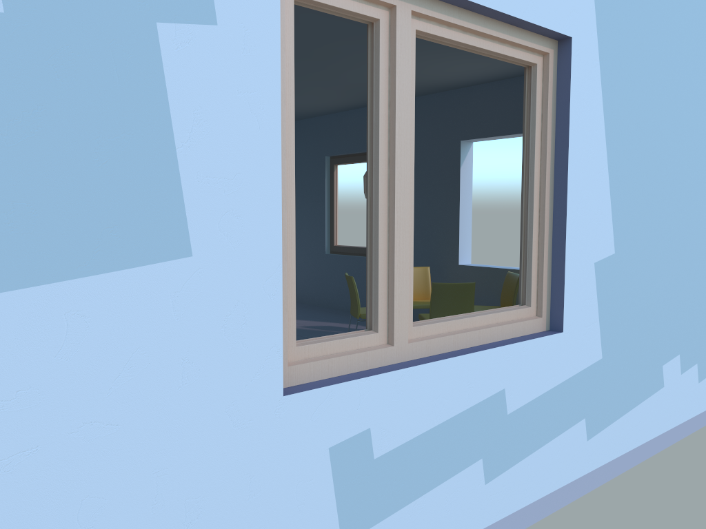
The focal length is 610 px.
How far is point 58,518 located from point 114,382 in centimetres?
31

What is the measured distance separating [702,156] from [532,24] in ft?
5.84

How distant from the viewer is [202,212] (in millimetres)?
1538

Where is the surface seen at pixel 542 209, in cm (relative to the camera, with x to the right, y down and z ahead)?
(83, -24, 266)

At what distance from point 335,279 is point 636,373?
16.4 ft

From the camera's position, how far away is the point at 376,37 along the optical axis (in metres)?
2.01

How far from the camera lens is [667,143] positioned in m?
3.25

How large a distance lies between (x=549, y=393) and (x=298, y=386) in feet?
4.33

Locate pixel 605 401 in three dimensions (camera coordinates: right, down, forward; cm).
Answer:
(123, 67, 298)

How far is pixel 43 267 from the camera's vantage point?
1307 mm

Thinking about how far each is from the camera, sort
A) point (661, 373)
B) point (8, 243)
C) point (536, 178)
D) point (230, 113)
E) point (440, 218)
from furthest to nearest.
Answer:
point (440, 218)
point (661, 373)
point (536, 178)
point (230, 113)
point (8, 243)

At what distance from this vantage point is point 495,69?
5358 mm

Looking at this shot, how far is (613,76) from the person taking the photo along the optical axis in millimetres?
2835

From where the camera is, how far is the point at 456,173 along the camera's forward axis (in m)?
6.27

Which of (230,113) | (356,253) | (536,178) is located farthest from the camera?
(356,253)

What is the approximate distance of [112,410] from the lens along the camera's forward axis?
1.42 metres

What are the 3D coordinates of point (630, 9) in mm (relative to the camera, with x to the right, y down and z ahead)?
(1315, -1207, 2896)

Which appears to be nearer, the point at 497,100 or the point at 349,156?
the point at 497,100

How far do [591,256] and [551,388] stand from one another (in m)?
0.64

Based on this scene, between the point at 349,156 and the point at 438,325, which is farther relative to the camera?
the point at 349,156

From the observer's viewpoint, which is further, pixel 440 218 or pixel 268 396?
pixel 440 218

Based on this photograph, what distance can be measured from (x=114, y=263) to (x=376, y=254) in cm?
91

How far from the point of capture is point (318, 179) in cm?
803
